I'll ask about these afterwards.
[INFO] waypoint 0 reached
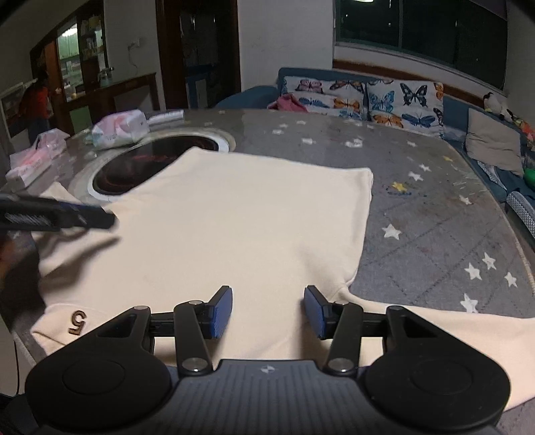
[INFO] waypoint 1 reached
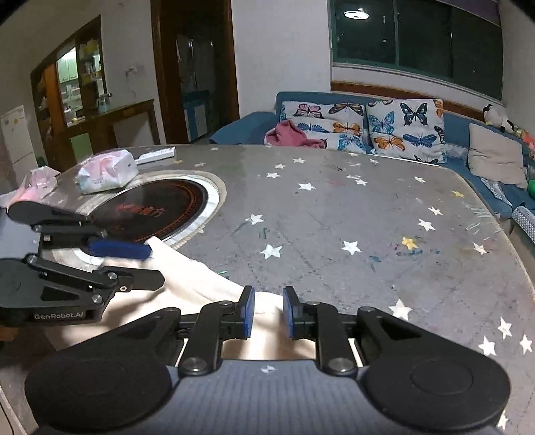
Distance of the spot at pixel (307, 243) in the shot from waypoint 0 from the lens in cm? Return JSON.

{"value_cm": 21.0}

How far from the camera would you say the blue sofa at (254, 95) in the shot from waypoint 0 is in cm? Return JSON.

{"value_cm": 138.7}

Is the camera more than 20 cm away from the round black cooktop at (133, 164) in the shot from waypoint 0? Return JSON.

{"value": true}

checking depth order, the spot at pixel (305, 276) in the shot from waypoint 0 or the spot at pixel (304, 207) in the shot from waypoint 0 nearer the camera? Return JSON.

{"value": "spot at pixel (305, 276) in the shot from waypoint 0"}

